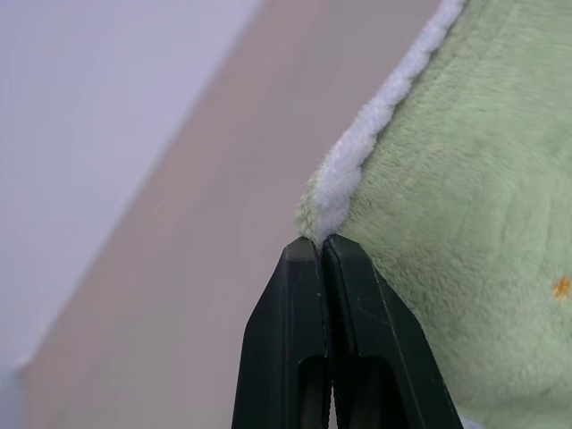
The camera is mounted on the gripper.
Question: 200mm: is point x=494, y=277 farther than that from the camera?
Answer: No

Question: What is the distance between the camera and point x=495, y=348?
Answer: 98mm

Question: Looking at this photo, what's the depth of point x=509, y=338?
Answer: 98mm

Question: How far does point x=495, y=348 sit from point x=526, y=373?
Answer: 12mm

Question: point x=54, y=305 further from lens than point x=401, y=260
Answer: Yes

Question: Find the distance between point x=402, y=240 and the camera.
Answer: 101mm

